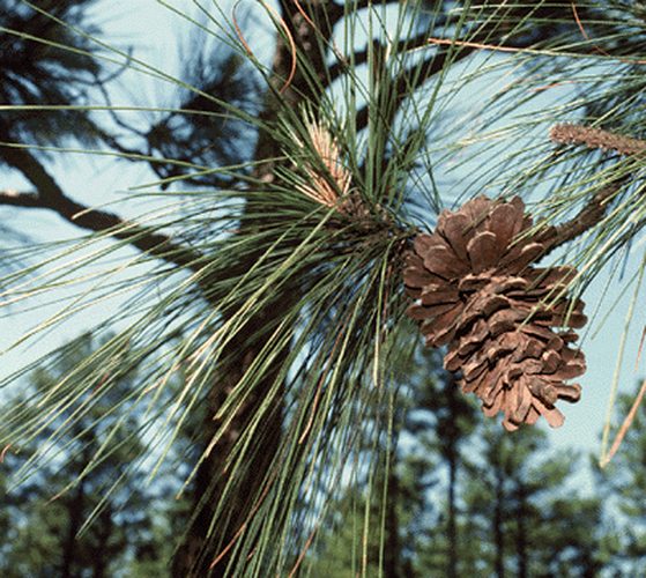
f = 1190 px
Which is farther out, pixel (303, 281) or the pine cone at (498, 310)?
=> pixel (303, 281)
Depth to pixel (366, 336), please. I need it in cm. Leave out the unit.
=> 56.8
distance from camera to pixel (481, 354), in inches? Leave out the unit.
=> 19.8
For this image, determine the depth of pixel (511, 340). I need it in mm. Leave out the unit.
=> 495
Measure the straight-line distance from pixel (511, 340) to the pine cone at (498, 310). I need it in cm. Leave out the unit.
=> 1.6
